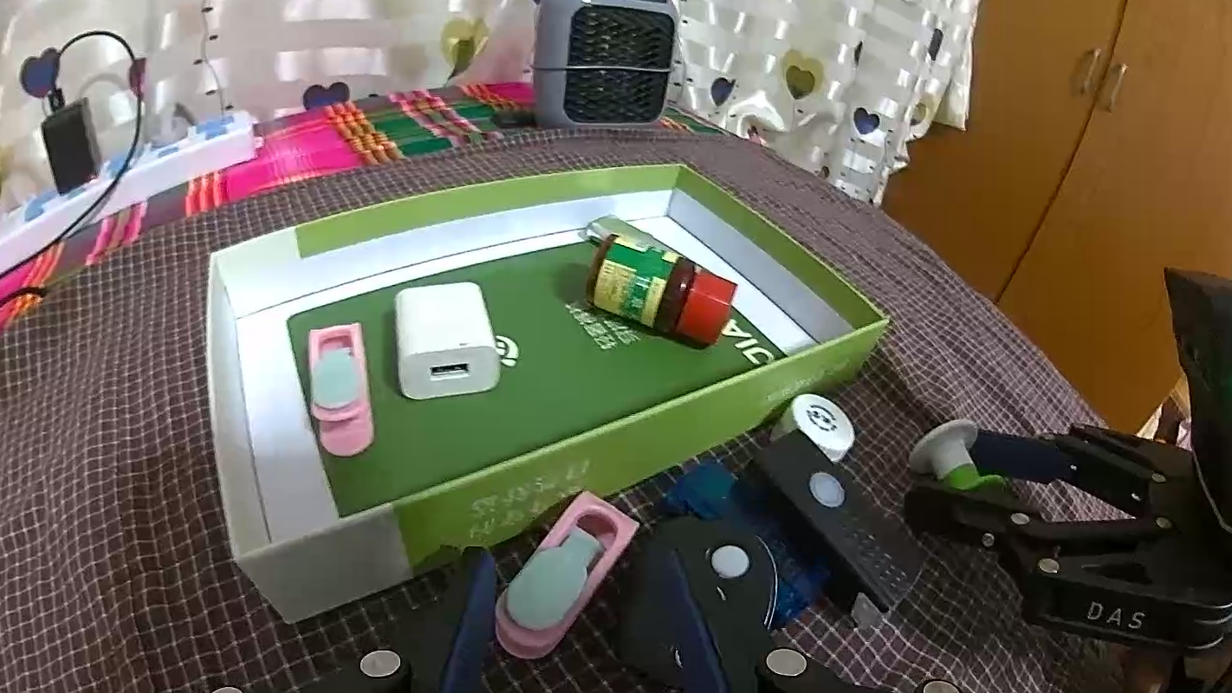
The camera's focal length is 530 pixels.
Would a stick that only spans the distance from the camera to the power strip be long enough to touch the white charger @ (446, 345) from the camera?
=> yes
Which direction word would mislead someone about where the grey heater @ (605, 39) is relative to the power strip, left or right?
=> left
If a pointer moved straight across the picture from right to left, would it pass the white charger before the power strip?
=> yes
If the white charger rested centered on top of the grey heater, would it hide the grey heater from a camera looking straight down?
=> no
